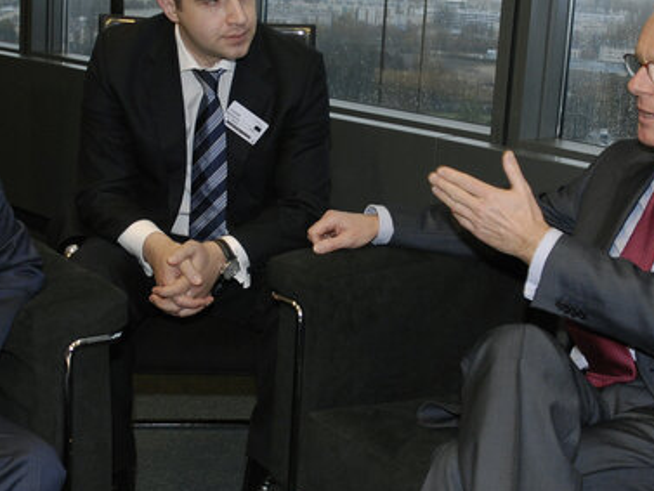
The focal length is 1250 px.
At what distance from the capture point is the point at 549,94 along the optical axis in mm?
3654

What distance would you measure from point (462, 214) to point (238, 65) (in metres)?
0.97

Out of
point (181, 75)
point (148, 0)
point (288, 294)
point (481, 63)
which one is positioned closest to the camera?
point (288, 294)

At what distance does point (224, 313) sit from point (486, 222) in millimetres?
955

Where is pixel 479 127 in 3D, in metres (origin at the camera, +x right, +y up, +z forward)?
(0.46, 0.36, 3.85)

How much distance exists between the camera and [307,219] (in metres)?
3.08

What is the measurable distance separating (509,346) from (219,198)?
3.85ft

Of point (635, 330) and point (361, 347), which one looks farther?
point (361, 347)

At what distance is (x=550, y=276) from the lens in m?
2.17

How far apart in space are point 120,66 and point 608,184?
49.8 inches

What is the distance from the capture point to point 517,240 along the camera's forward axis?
2227 millimetres

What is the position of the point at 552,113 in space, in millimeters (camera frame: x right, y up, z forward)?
(647, 379, 3671)

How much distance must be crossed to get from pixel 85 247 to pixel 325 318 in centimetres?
77

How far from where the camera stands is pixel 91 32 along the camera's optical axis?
577cm

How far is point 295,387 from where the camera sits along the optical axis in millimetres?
2584

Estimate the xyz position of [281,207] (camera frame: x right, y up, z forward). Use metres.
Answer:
(-0.11, 0.09, 3.06)

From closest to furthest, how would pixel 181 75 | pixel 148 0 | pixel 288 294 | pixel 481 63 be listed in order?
pixel 288 294 < pixel 181 75 < pixel 481 63 < pixel 148 0

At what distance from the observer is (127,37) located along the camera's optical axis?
3.15 metres

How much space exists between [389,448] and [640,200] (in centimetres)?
67

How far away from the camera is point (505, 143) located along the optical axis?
365cm

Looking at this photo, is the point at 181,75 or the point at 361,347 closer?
the point at 361,347

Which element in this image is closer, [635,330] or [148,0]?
[635,330]

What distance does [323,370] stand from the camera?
2.57 metres
